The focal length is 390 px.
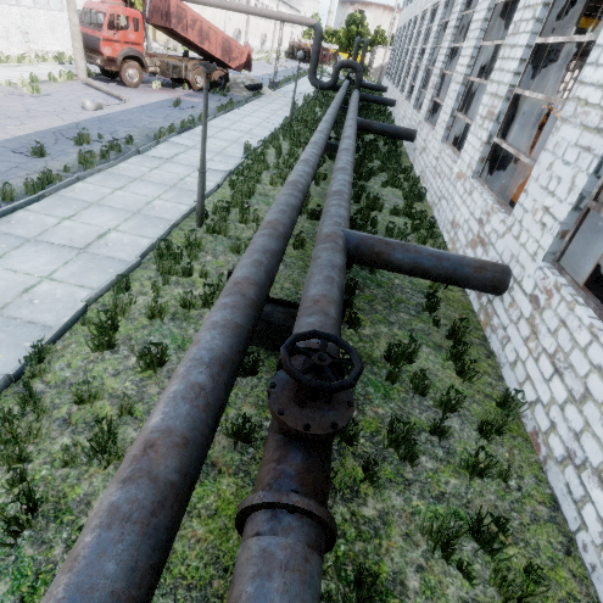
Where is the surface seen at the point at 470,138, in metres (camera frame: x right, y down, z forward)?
(4.57, -4.44, 10.26)

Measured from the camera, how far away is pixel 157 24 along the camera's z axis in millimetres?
21232

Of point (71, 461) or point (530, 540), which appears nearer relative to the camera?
point (71, 461)

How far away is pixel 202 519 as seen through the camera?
3886 mm

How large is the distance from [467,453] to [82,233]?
7632 millimetres

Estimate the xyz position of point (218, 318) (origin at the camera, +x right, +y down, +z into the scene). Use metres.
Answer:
(-0.91, 0.17, 4.30)

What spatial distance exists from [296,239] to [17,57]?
24467mm

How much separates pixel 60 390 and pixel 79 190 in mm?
6330

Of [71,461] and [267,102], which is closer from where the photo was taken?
[71,461]

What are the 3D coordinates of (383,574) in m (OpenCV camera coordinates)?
(0.75, 2.49, 3.81)

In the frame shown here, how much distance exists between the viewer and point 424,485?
4611 millimetres

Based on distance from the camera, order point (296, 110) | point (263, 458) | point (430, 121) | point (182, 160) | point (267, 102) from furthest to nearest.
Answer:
1. point (267, 102)
2. point (296, 110)
3. point (430, 121)
4. point (182, 160)
5. point (263, 458)

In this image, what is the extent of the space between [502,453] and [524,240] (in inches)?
137

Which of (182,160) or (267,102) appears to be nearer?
(182,160)

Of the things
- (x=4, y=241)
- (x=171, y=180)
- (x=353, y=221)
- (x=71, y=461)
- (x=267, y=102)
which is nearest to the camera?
(x=71, y=461)

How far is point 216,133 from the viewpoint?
15.9 metres

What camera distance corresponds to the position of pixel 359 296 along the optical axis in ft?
24.9

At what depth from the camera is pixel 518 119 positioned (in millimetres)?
9311

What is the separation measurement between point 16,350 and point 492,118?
10390mm

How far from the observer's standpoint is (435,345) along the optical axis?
6766 millimetres

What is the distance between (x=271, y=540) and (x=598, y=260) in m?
8.38

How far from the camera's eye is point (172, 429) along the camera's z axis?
3113 millimetres

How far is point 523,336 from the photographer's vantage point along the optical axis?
19.9ft
